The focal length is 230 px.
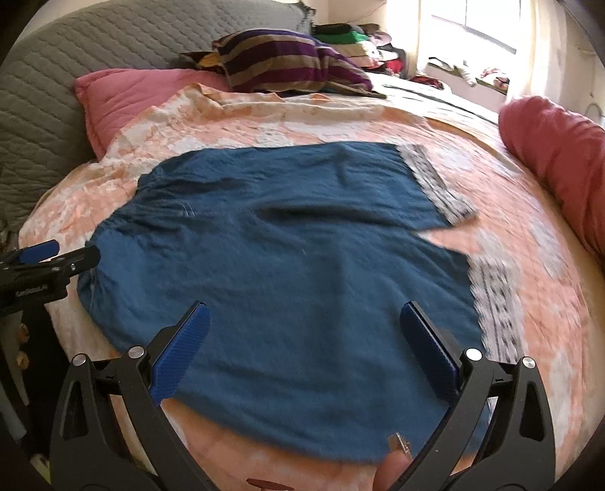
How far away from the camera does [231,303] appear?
176 mm

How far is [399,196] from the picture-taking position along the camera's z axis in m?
0.302

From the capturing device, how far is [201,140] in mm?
431

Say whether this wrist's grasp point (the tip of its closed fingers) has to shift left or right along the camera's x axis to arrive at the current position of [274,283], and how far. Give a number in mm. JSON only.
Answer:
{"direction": "left", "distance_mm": 23}

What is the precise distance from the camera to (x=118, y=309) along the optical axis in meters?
0.149

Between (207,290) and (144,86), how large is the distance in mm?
649

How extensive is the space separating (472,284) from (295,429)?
0.693ft

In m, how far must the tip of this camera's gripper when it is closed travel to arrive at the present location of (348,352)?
0.052

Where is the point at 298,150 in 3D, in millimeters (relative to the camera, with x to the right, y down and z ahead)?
(-5, -151, 369)

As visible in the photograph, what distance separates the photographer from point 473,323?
6.17 inches

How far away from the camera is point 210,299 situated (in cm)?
17.8

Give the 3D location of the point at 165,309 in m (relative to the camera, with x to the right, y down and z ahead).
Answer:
(-0.115, 0.058, 0.167)

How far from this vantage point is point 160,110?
43.4 cm

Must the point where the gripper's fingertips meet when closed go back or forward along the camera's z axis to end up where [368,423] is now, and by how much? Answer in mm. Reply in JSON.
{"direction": "back", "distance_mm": 19}

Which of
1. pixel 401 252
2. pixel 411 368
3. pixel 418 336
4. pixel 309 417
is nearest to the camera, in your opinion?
pixel 418 336

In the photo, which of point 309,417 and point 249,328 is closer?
point 309,417

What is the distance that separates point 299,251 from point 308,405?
0.131m

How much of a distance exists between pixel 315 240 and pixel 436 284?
0.126m

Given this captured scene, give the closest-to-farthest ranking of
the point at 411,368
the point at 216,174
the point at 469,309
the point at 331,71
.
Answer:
the point at 411,368, the point at 469,309, the point at 216,174, the point at 331,71

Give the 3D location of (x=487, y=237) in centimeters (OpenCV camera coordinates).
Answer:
(25.6, -0.6, 24.7)

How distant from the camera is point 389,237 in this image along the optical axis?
9.00 inches

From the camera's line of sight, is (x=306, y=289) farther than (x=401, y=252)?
No

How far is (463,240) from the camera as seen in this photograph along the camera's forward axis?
0.805 feet

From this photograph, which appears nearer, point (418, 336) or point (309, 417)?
point (418, 336)

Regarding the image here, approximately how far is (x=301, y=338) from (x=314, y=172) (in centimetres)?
24.2

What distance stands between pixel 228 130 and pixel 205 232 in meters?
0.344

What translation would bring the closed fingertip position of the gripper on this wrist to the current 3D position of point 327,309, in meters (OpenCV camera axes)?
(0.018, 0.014, 0.038)
